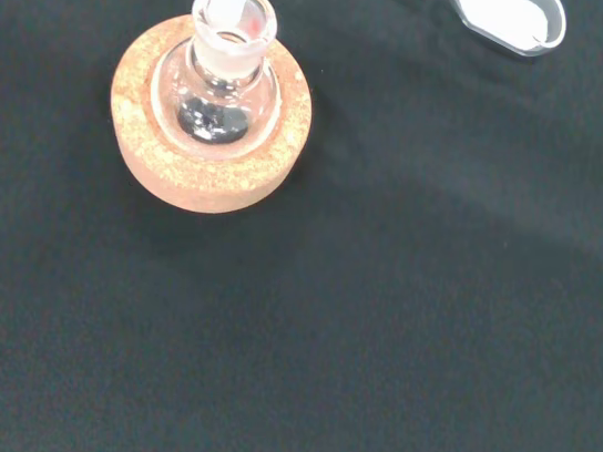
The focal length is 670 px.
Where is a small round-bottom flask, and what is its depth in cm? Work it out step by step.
Pixel: (215, 95)
Endpoints: (154, 73), (274, 73)
Size in the image = 274 - 154 = 120 px
Actual size ≈ 4.5 cm
Depth = focal length * actual size / size in the image = 670 * 4.5 / 120 = 25.1 cm
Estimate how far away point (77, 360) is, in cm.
25.9
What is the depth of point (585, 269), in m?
0.329
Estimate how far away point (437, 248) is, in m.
0.311
